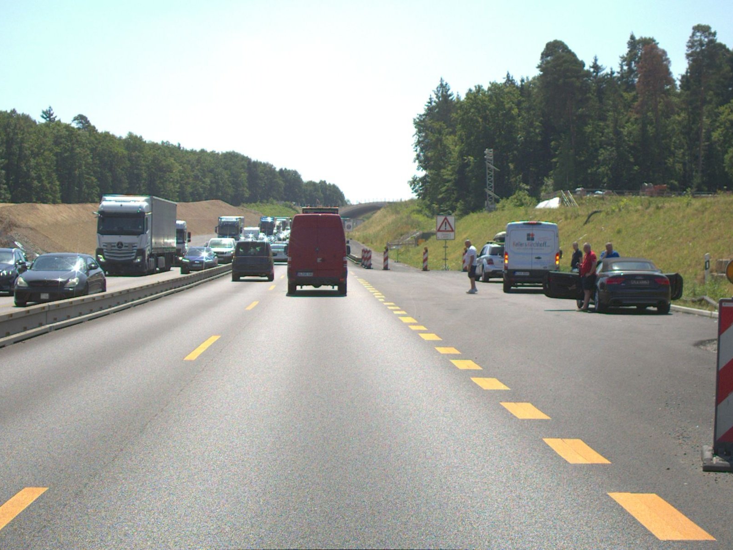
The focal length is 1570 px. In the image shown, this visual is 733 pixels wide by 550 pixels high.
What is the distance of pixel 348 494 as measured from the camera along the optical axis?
993cm

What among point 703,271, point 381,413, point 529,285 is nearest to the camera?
point 381,413

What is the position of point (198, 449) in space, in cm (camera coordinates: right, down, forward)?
(-129, 133, 1203)

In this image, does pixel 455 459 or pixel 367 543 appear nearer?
pixel 367 543

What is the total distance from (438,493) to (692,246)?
47.8m

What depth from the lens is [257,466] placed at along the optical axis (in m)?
11.2

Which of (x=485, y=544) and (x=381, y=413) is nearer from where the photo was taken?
(x=485, y=544)

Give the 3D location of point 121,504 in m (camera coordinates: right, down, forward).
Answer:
(-1.48, 1.37, 9.43)

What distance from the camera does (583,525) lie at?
890 centimetres

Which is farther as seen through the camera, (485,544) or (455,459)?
(455,459)

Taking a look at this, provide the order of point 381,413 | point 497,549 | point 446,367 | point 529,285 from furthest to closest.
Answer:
point 529,285, point 446,367, point 381,413, point 497,549

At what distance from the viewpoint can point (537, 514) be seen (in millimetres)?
9197

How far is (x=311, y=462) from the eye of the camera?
1134cm

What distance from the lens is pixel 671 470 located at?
11.1 metres

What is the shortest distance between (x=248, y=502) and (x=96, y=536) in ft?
4.38

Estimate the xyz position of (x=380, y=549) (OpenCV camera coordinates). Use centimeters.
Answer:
(7, 140, 809)

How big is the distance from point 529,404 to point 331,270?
34.6 m

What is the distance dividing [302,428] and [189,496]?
11.7 feet

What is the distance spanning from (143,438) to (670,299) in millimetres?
27632

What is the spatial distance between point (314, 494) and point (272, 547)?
5.94 ft

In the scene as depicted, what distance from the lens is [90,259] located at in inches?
1600

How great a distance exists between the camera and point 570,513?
924cm

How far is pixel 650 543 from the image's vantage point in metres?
8.23
